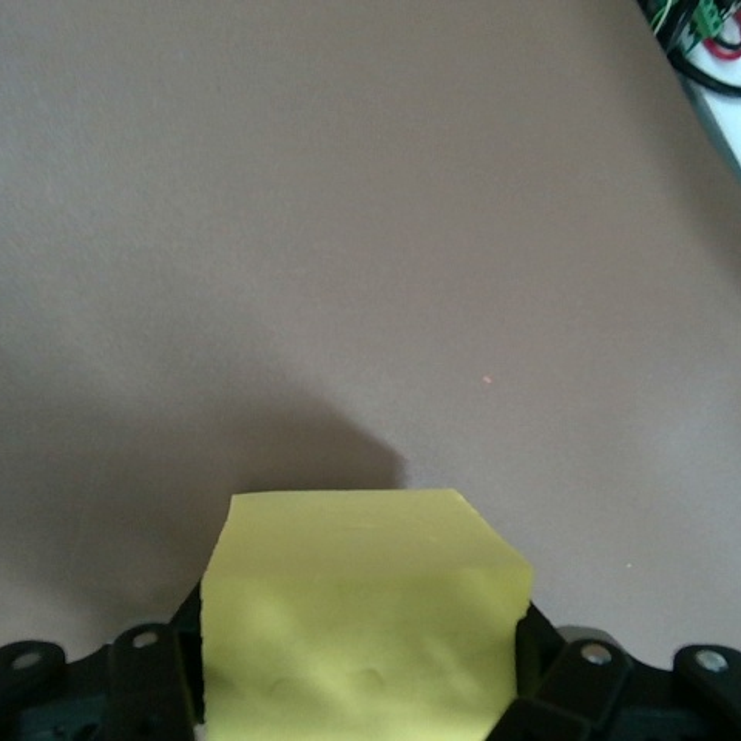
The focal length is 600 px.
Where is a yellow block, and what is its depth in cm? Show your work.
Position in the image: (362, 610)
Opposite edges: (203, 615), (522, 615)
Size in the image = 522 − 203 = 319 px
True size ≈ 6.1 cm
Distance from the camera = focal length × true size / size in the image = 600 × 6.1 / 319 = 11.5 cm
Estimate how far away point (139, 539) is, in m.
0.157
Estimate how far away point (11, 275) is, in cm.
14.0
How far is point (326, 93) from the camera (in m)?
0.169
